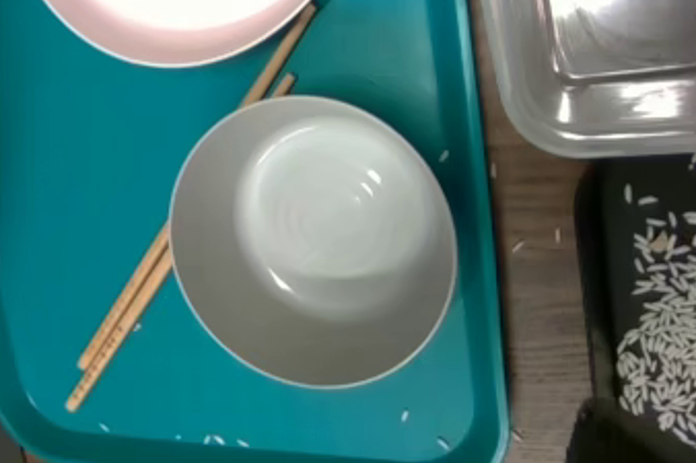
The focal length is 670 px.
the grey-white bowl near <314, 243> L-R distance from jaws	24 millimeters to the right.
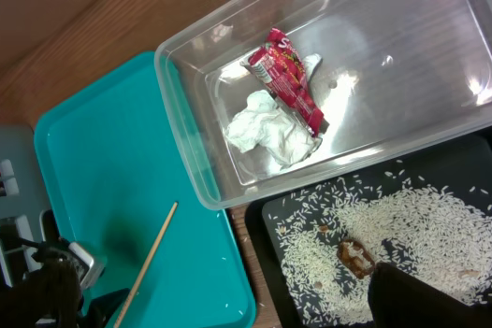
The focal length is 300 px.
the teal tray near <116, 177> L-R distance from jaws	169 millimeters to the left.
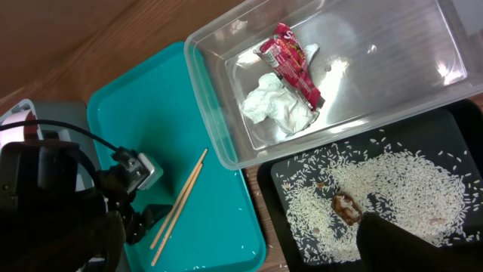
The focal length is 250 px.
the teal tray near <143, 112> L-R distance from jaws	191 millimeters to the left.
